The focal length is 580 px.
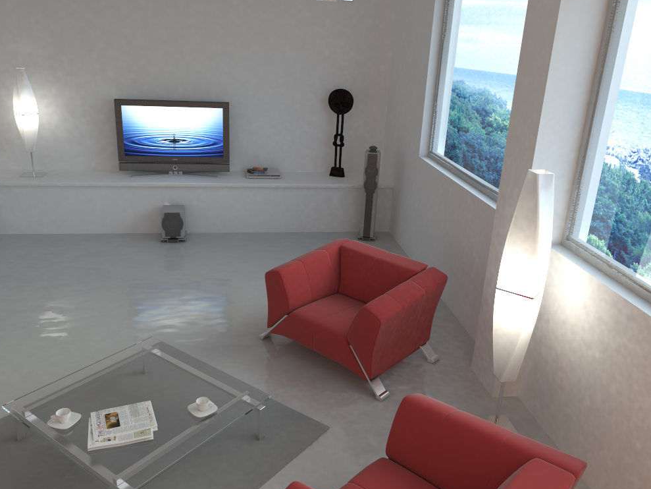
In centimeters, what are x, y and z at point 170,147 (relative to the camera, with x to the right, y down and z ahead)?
(-193, -120, 727)

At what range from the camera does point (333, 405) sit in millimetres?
4112

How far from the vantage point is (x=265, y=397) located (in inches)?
145

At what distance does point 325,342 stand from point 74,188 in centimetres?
415

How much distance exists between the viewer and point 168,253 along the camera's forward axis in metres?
6.65

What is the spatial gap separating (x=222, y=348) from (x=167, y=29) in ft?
13.9

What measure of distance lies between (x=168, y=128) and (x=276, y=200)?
1.58 m

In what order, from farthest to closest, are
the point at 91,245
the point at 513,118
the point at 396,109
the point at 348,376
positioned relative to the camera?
the point at 396,109 > the point at 91,245 > the point at 348,376 > the point at 513,118

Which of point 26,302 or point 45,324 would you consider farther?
point 26,302

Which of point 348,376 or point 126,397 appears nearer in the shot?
point 126,397

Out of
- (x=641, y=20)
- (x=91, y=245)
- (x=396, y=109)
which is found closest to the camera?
(x=641, y=20)

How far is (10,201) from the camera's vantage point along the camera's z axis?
22.5 feet

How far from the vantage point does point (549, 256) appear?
3.87 m

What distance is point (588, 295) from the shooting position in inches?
136

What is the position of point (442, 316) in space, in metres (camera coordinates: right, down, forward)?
(1.10, 0.68, 5.49)

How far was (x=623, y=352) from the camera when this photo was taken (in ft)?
10.4

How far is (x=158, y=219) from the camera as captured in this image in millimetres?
7201

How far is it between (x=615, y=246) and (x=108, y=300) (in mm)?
4288

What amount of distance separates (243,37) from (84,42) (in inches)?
73.8

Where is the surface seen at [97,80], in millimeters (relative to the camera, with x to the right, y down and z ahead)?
(-2774, -1987, 7093)

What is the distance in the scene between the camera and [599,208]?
140 inches

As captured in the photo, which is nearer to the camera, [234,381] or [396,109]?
[234,381]

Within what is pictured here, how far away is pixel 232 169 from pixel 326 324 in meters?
3.89
